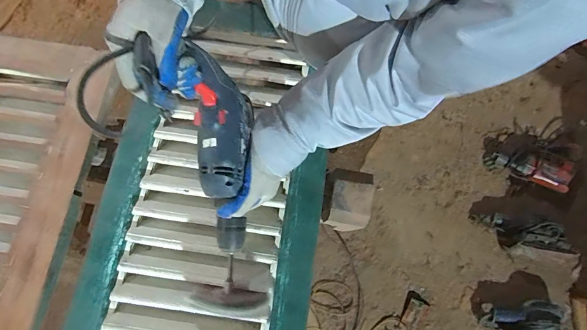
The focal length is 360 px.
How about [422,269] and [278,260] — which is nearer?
[278,260]

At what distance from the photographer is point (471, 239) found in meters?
1.249

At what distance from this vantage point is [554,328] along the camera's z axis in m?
1.121

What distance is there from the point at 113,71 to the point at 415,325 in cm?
112.4

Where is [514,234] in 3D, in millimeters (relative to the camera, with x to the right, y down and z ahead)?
(746, 236, 1210)

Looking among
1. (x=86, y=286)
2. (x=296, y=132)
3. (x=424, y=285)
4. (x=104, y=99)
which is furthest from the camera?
(x=424, y=285)

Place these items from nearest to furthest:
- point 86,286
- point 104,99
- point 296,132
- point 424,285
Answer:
point 296,132
point 86,286
point 104,99
point 424,285

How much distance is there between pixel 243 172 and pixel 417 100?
23.5 centimetres

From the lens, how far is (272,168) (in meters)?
0.458

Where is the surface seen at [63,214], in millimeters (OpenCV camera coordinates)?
(-348, 75, 542)

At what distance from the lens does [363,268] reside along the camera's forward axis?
3.980 ft

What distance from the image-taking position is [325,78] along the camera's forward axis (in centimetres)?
40.5

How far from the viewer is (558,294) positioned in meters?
1.241

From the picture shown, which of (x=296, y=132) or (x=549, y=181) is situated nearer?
(x=296, y=132)

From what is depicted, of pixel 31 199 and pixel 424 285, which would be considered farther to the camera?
pixel 424 285

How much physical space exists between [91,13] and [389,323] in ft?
5.476

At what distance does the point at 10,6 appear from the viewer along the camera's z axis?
1.459 meters

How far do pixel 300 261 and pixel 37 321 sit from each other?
38.3 cm

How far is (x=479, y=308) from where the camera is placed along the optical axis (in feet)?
3.907

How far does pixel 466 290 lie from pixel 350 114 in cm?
110.3

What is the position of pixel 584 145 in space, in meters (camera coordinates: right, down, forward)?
(1.075, -0.072, 1.324)

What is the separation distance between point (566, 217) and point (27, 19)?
2.231m

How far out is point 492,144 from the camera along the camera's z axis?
1.346 metres
